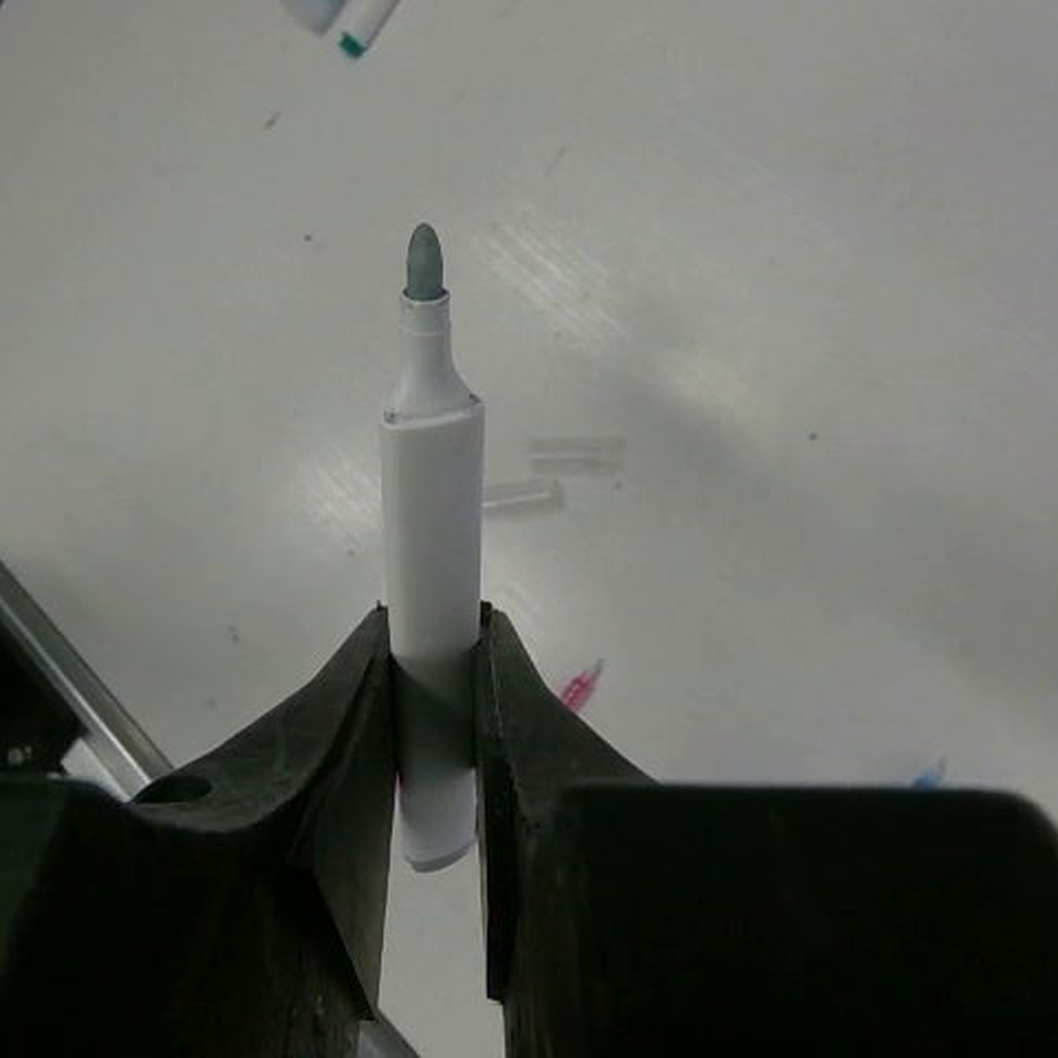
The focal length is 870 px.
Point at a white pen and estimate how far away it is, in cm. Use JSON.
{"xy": [433, 477], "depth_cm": 10.4}
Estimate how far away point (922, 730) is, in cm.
36.1
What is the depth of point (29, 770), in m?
0.505
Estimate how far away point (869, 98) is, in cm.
37.3
